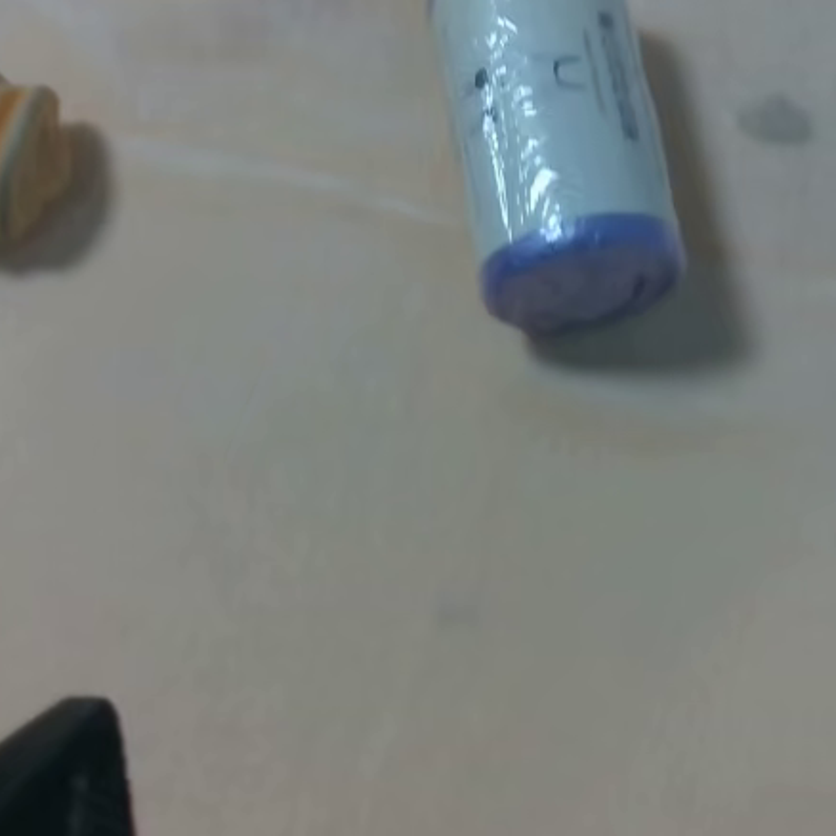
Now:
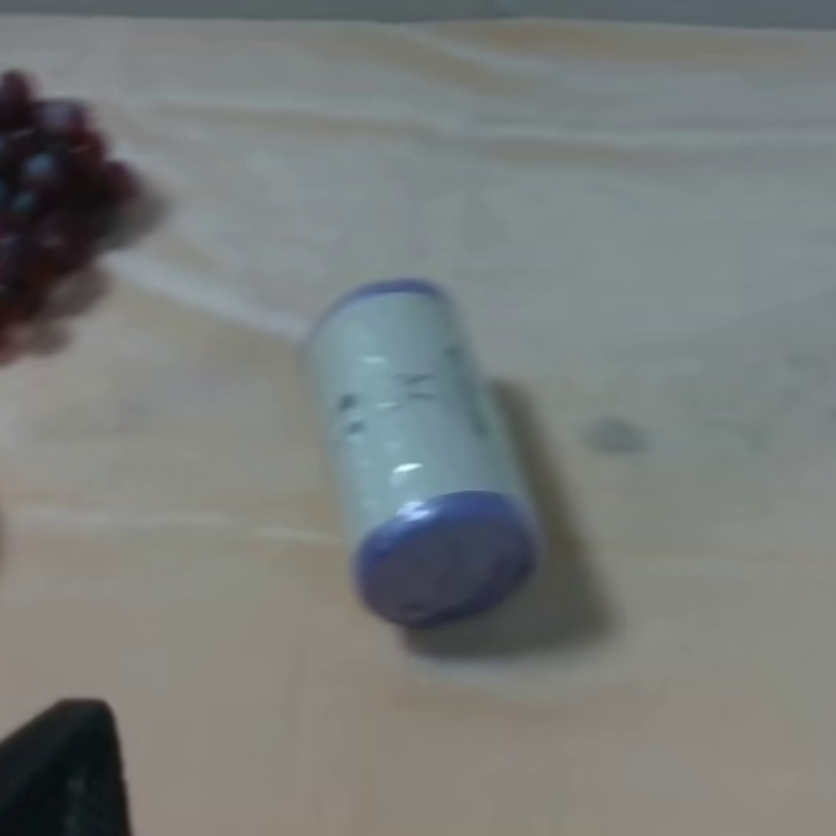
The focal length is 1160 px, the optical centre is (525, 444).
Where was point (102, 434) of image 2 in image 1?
[207, 61]
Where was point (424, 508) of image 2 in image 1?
[562, 227]
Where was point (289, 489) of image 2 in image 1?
[409, 152]
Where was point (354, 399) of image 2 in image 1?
[489, 76]
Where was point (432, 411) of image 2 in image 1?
[579, 104]
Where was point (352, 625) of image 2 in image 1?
[471, 319]
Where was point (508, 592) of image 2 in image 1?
[639, 306]
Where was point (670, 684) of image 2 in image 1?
[799, 421]
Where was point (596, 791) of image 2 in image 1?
[707, 523]
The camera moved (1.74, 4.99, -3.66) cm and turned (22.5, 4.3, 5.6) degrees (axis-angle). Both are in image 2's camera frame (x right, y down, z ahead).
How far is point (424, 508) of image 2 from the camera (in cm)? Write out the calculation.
In image 1: (562, 227)
Lens distortion: small
With the camera's turn undone = (562, 227) rotated by (-22.5, -4.3, -5.6) degrees = (475, 690)
Disparity in y = 690 − 508 = 182 px
Pixels from centre = 690 − 444 = 246 px
Depth = (focal length × move down − pixels from centre × move ahead) / disparity = (1160 × 4.99 − 246 × (-3.66)) / 182 = (5788.4 − (-900.36)) / 182 = 6688.76 / 182 = 36.8 cm
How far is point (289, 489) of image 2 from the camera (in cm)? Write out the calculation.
In image 1: (409, 152)
Lens distortion: small
With the camera's turn undone = (409, 152) rotated by (-22.5, -4.3, -5.6) degrees = (317, 631)
Disparity in y = 631 − 489 = 142 px
Pixels from centre = 631 − 444 = 187 px
Depth = (focal length × move down − pixels from centre × move ahead) / disparity = (1160 × 4.99 − 187 × (-3.66)) / 142 = (5788.4 − (-684.42)) / 142 = 6472.82 / 142 = 45.6 cm
